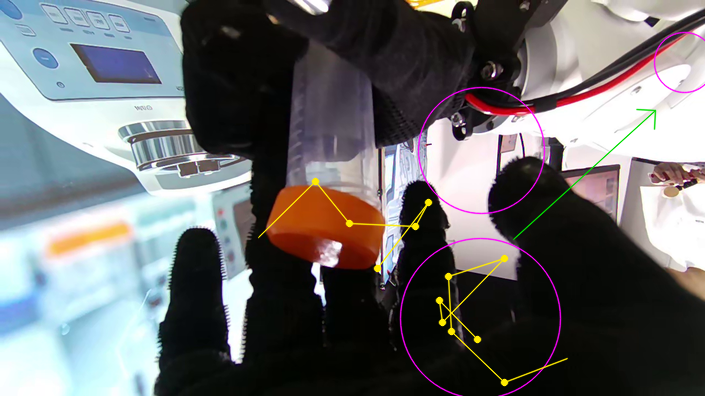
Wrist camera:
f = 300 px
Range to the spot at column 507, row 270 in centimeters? 375.1 cm
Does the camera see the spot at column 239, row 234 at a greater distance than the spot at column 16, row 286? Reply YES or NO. YES
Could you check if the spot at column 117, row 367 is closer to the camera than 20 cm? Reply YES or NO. NO
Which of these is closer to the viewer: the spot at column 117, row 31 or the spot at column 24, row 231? the spot at column 24, row 231
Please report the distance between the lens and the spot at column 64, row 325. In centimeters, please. 46.3 cm
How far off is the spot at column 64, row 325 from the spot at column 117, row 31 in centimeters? 51.6 cm
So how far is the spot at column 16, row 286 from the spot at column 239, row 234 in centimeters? 45.4 cm
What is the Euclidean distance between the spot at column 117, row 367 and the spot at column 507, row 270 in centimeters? 405.1 cm
